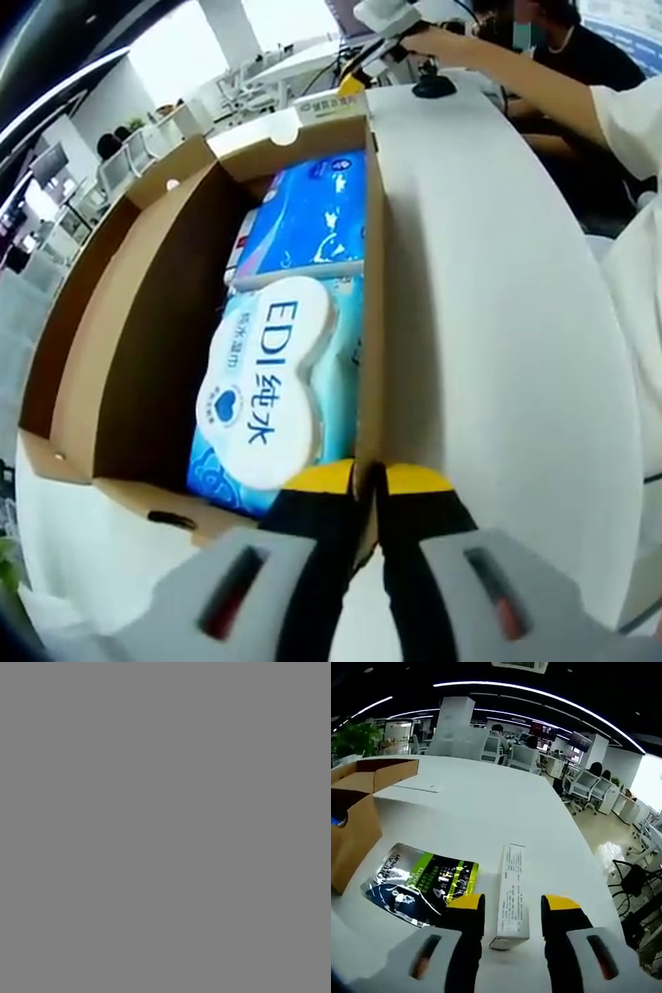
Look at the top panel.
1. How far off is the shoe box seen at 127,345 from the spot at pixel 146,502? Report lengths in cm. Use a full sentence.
The distance of the spot at pixel 146,502 from the shoe box seen at 127,345 is about 9.7 cm.
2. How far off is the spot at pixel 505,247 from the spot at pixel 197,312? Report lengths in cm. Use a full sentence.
The distance of the spot at pixel 197,312 from the spot at pixel 505,247 is about 25.5 cm.
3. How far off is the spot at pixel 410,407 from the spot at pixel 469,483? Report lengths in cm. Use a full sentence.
The distance of the spot at pixel 469,483 from the spot at pixel 410,407 is about 6.0 cm.
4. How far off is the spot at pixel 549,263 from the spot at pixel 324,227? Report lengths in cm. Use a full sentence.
The distance of the spot at pixel 324,227 from the spot at pixel 549,263 is about 17.8 cm.
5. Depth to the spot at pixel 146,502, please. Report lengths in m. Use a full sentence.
In this image, the depth of the spot at pixel 146,502 is roughly 0.105 m.
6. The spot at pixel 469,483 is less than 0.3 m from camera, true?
Yes
